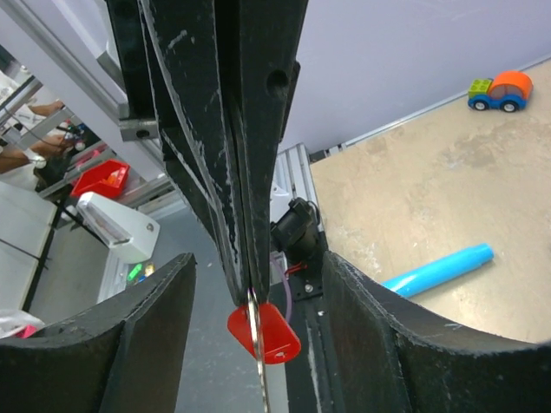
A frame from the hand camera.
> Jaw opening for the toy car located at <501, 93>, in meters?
0.061 meters
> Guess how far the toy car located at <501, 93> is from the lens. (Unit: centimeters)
67.1 centimeters
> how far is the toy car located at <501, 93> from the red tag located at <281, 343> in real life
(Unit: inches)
28.2 inches
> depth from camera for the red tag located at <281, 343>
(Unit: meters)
0.162 meters
